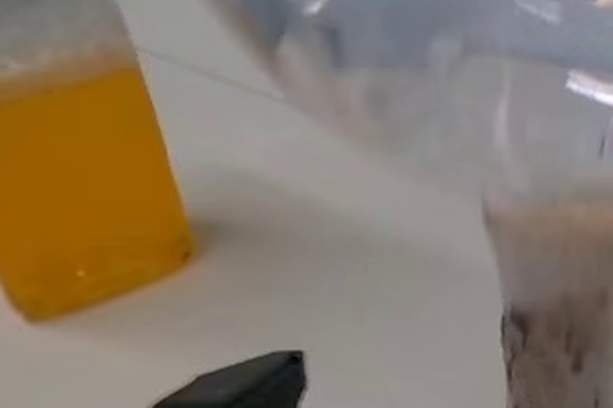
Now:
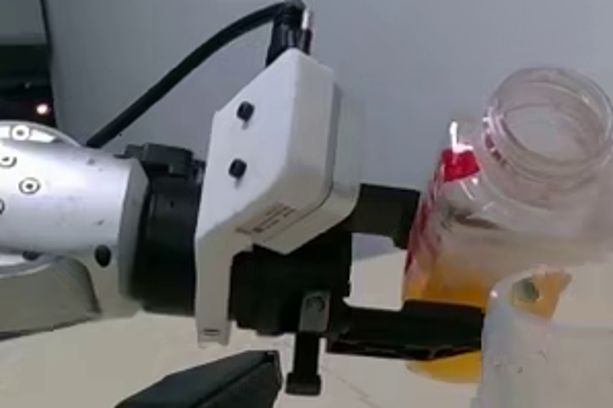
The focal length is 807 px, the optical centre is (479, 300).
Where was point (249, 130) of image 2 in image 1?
out of view
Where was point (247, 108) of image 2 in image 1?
out of view
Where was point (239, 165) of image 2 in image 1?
out of view
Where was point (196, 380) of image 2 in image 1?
on the gripper
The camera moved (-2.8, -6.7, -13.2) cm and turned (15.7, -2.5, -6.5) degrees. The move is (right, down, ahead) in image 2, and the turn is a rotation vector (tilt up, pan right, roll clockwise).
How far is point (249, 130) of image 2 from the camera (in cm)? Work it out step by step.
In image 1: out of view, so can't triangulate
Depth ≈ 21.9 cm
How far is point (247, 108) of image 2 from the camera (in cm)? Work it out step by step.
In image 1: out of view, so can't triangulate
Depth ≈ 22.2 cm
